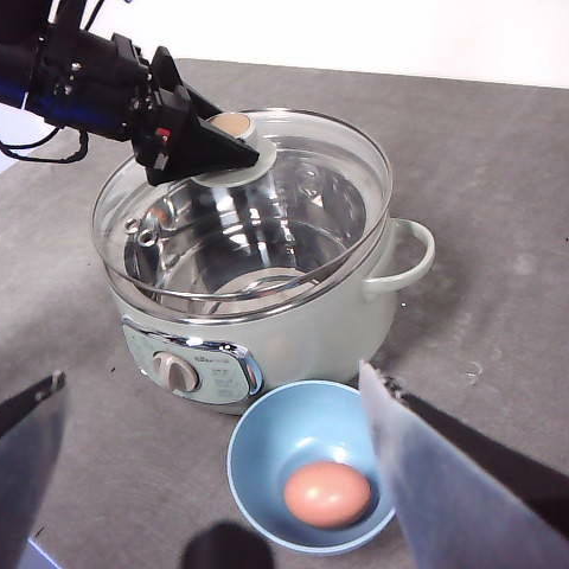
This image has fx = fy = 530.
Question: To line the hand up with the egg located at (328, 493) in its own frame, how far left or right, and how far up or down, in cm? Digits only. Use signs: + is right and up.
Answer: 7.4, -18.9

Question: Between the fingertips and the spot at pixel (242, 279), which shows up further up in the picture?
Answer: the spot at pixel (242, 279)

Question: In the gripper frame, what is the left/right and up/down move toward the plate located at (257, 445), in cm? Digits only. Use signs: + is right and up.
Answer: 3.0, -18.6

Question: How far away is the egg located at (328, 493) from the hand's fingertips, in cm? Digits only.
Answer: 26.3

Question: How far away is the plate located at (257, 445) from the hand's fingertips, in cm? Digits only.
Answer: 28.5

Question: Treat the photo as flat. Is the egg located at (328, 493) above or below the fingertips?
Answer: below

